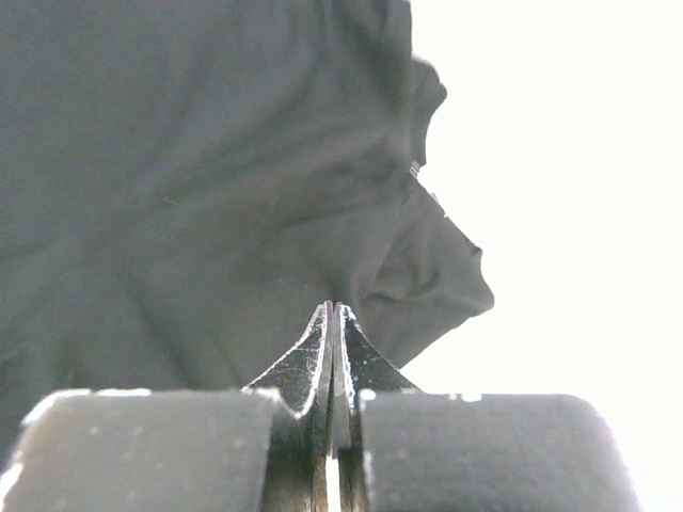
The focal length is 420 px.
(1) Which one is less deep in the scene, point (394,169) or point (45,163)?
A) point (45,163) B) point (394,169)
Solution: A
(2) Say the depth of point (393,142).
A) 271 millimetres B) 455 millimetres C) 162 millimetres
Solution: A
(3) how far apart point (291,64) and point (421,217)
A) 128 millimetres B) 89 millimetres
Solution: A
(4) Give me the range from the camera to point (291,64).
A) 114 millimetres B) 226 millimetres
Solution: B
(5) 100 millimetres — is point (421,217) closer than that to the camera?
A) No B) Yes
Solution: A
